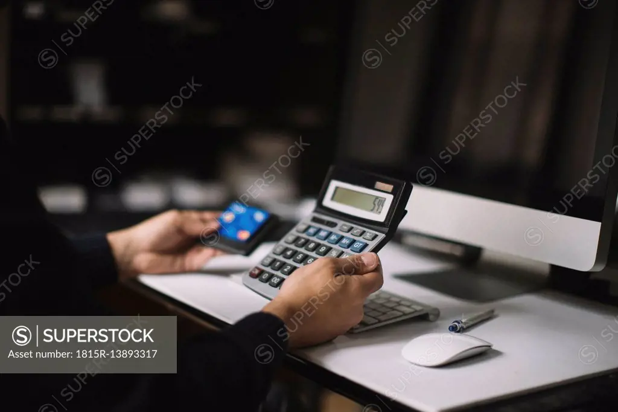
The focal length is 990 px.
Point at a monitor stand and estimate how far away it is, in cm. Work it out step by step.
Location: (475, 278)
Edges: (395, 273), (547, 284)
Apparent size = √((547 − 395)² + (284 − 273)²) = 152 px
Real size ≈ 20.3 cm
Distance from the camera = focal length × real size ÷ apparent size = 990 × 20.3 ÷ 152 = 132.2 cm
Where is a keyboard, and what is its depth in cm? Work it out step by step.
Location: (332, 246)
Edges: (278, 243), (437, 310)
Apparent size = √((437 − 278)² + (310 − 243)²) = 173 px
Real size ≈ 20.6 cm
Distance from the camera = focal length × real size ÷ apparent size = 990 × 20.6 ÷ 173 = 117.9 cm
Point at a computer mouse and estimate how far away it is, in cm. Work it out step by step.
Location: (442, 348)
Edges: (401, 353), (491, 344)
Apparent size = √((491 − 401)² + (353 − 344)²) = 90 px
Real size ≈ 9.4 cm
Distance from the camera = focal length × real size ÷ apparent size = 990 × 9.4 ÷ 90 = 103.4 cm
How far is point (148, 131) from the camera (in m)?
1.653
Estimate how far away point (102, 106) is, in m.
1.647
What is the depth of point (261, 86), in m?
1.694
